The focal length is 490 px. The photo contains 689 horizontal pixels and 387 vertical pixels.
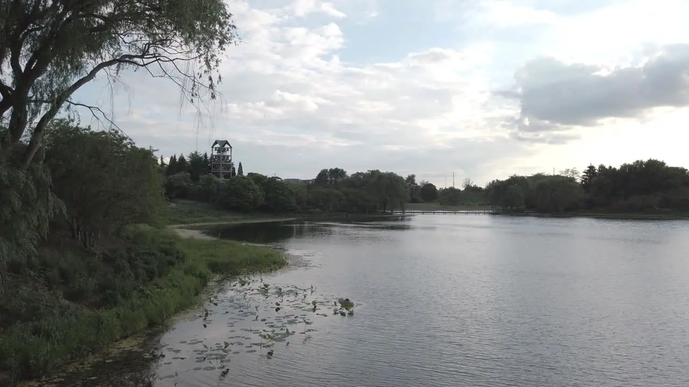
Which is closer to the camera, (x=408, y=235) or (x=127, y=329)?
(x=127, y=329)

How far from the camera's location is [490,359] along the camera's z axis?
12.6 m

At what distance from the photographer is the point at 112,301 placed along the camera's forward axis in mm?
14977

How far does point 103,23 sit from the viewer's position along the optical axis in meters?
11.8

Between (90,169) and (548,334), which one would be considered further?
(90,169)

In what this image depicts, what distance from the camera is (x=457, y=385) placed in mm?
10898

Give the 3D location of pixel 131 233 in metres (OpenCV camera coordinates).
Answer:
(-11.82, 2.19, 27.19)

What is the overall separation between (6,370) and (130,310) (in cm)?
453

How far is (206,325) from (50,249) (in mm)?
7626

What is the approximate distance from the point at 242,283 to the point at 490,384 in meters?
13.7

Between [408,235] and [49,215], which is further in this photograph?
[408,235]

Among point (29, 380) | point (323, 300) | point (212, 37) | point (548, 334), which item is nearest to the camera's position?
point (29, 380)

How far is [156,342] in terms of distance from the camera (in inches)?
509

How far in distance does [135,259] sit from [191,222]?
57.1 m

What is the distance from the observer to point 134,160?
2206cm

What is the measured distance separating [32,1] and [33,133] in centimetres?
296

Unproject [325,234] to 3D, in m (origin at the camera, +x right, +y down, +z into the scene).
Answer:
(-2.21, 4.71, 56.84)

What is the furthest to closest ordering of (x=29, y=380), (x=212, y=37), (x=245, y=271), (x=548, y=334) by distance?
(x=245, y=271) → (x=548, y=334) → (x=212, y=37) → (x=29, y=380)

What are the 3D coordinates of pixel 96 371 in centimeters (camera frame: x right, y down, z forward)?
(-539, 387, 1068)

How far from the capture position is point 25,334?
1062cm

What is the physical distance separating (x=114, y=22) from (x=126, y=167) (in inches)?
431

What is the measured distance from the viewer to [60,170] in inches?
741

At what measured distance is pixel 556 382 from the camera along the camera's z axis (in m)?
11.1
